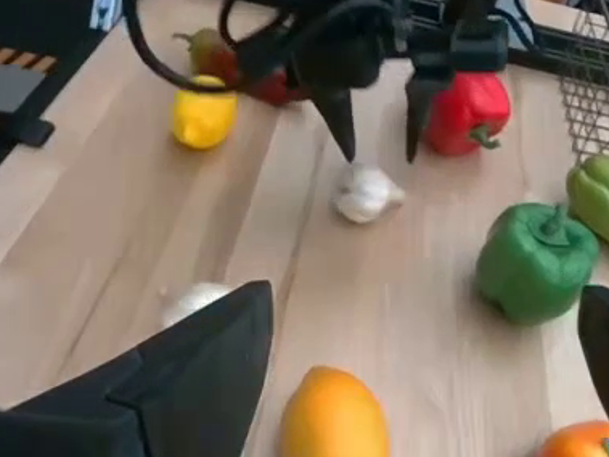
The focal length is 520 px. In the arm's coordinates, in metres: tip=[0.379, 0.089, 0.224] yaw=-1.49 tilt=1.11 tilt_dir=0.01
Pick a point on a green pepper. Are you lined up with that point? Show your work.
Green pepper: at (537, 255)
Going straight down, the gripper lands: below the image
Offset right in the image ≈ 0.113 m
Offset up in the image ≈ 0.150 m
Image right, in the arm's axes = (cos(yaw), sin(yaw)) = (cos(-1.49), sin(-1.49)) = (0.081, -0.997)
Image up, in the arm's axes = (-sin(yaw), cos(yaw)) = (0.997, 0.081)
Move = offset right · image right + offset up · image up = 0.113 · (0.081, -0.997) + 0.150 · (0.997, 0.081) = (0.159, -0.101) m
New position = tip + move = (0.379, 0.089) + (0.159, -0.101) = (0.538, -0.012) m
Distance to move = √(0.159² + (-0.101)²) = 0.188 m
Lined up (within 0.02 m)? 0.188 ≥ 0.02, so no
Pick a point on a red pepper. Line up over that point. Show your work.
Red pepper: at (470, 115)
Going straight down, the gripper lands: below the image
Offset right in the image ≈ 0.088 m
Offset up in the image ≈ 0.309 m
Image right, in the arm's axes = (cos(yaw), sin(yaw)) = (cos(-1.49), sin(-1.49)) = (0.081, -0.997)
Image up, in the arm's axes = (-sin(yaw), cos(yaw)) = (0.997, 0.081)
Move = offset right · image right + offset up · image up = 0.088 · (0.081, -0.997) + 0.309 · (0.997, 0.081) = (0.315, -0.063) m
New position = tip + move = (0.379, 0.089) + (0.315, -0.063) = (0.694, 0.026) m
Distance to move = √(0.315² + (-0.063)²) = 0.321 m
Lined up already (within 0.02 m)? 0.321 ≥ 0.02, so no
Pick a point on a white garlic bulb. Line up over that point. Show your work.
White garlic bulb: at (370, 195)
Going straight down, the gripper lands: below the image
Offset right in the image ≈ 0.006 m
Offset up in the image ≈ 0.228 m
Image right, in the arm's axes = (cos(yaw), sin(yaw)) = (cos(-1.49), sin(-1.49)) = (0.081, -0.997)
Image up, in the arm's axes = (-sin(yaw), cos(yaw)) = (0.997, 0.081)
Move = offset right · image right + offset up · image up = 0.006 · (0.081, -0.997) + 0.228 · (0.997, 0.081) = (0.228, 0.012) m
New position = tip + move = (0.379, 0.089) + (0.228, 0.012) = (0.607, 0.101) m
Distance to move = √(0.228² + 0.012²) = 0.228 m
Lined up already (within 0.02 m)? 0.228 ≥ 0.02, so no
